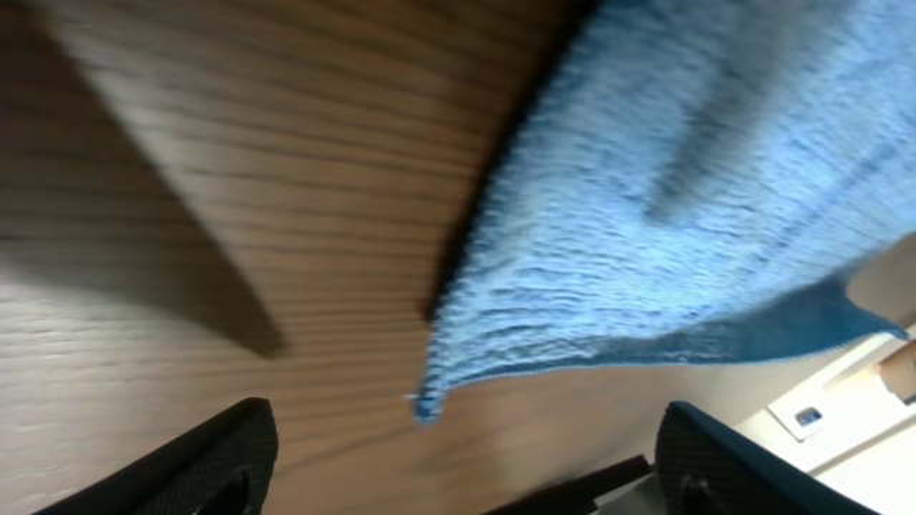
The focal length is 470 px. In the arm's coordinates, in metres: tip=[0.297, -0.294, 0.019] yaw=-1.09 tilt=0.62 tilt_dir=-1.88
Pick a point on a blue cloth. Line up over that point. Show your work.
Blue cloth: pixel (702, 188)
Going straight down, the gripper lands at: (405, 317)
Gap right in the picture ≈ 0.081 m
Gap up in the picture ≈ 0.014 m
Picture right, in the arm's axes = (cos(yaw), sin(yaw)) = (cos(-1.09), sin(-1.09)) = (0.462, -0.887)
Picture up, in the arm's axes = (-sin(yaw), cos(yaw)) = (0.887, 0.462)
Move = gap right × picture right + gap up × picture up = 0.081 × (0.462, -0.887) + 0.014 × (0.887, 0.462) = (0.050, -0.065) m
Goal = tip + move = (0.297, -0.294) + (0.050, -0.065) = (0.347, -0.359) m
Distance to move = √(0.050² + (-0.065)²) = 0.082 m
Already lined up (within 0.02 m)? 0.082 ≥ 0.02, so no
